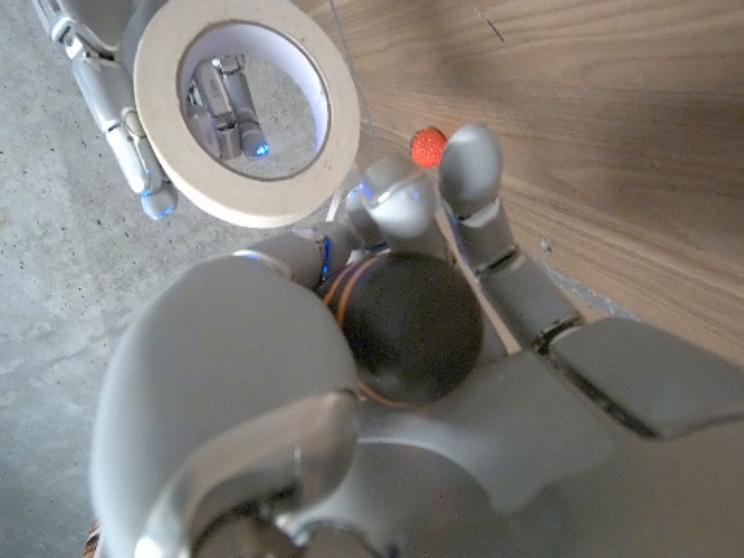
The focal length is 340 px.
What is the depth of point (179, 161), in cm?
16.7
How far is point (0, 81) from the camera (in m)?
0.630
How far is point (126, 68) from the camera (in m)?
0.173
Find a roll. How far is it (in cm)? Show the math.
Location: (199, 30)
Opposite edges: (140, 113), (358, 113)
Span in the image = 358 - 140 = 218 px
Actual span ≈ 11.2 cm
Depth = focal length · actual span / span in the image = 340 · 11.2 / 218 = 17.5 cm
